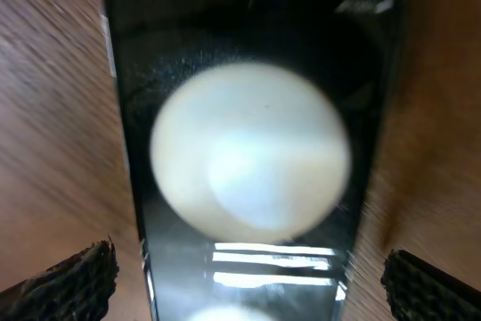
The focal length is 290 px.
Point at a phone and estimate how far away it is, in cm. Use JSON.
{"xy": [333, 39], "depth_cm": 7.3}
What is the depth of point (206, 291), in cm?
10.6
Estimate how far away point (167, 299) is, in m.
0.110
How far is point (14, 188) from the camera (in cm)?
10.1
